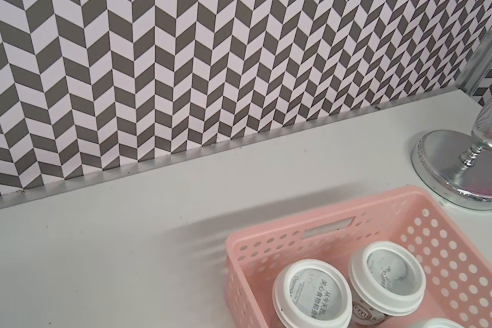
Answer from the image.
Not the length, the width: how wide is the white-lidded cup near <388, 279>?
0.072 m
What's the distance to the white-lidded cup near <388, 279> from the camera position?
0.379 m
